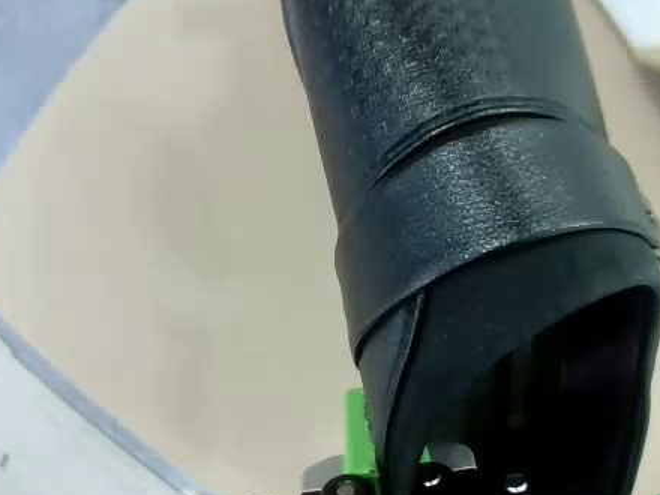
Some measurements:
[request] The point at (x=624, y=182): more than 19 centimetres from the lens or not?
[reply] No
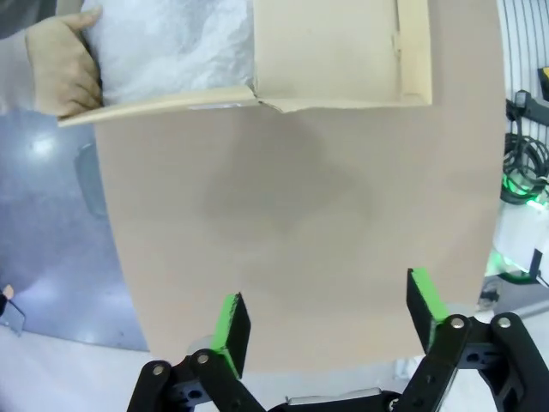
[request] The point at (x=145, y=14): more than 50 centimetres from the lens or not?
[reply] No
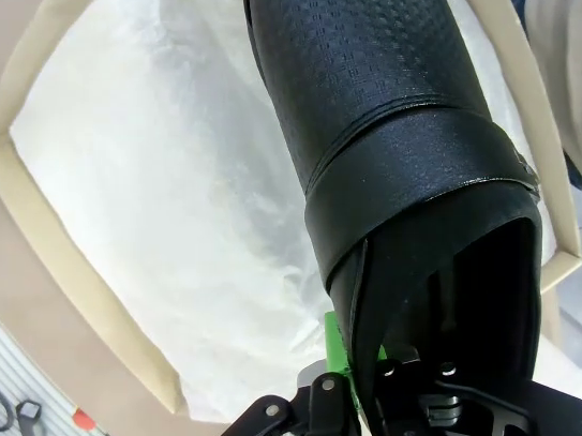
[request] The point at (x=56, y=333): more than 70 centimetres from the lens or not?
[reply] No
